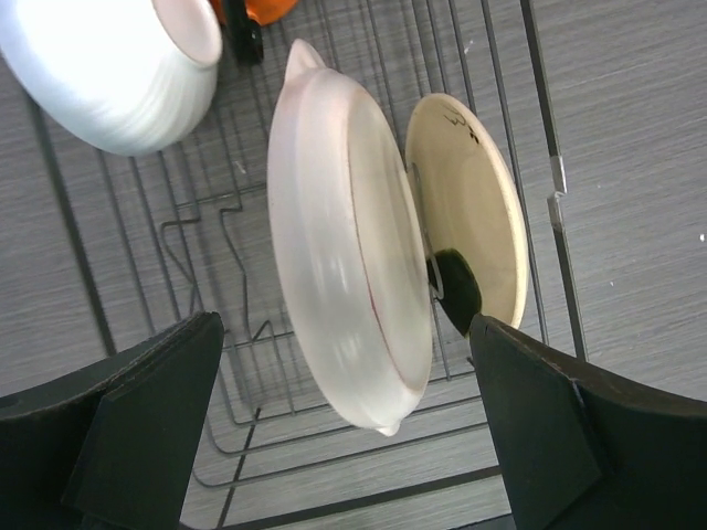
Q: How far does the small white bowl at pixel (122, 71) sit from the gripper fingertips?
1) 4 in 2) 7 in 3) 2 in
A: 2)
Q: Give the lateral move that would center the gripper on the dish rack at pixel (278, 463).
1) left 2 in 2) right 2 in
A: 1)
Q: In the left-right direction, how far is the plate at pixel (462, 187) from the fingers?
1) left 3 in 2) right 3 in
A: 2)
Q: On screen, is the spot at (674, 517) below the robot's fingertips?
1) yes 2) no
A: 1)
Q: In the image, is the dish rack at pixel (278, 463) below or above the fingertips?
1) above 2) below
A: 2)
